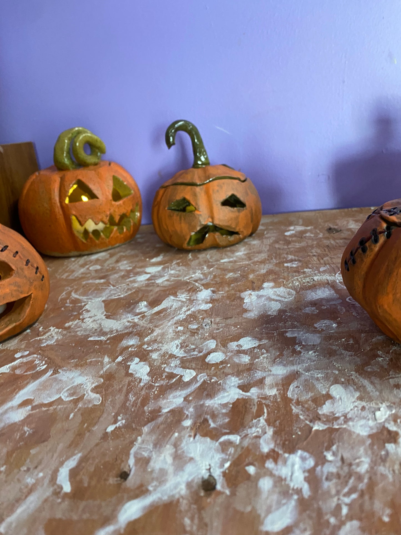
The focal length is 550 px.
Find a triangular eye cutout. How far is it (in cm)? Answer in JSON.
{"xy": [80, 193], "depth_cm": 57.8}
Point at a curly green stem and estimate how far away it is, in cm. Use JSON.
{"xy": [77, 148], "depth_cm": 56.7}
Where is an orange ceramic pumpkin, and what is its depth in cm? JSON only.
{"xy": [80, 200], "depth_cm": 57.6}
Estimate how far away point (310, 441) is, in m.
0.313
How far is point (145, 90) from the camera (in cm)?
61.8
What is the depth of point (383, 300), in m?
0.337
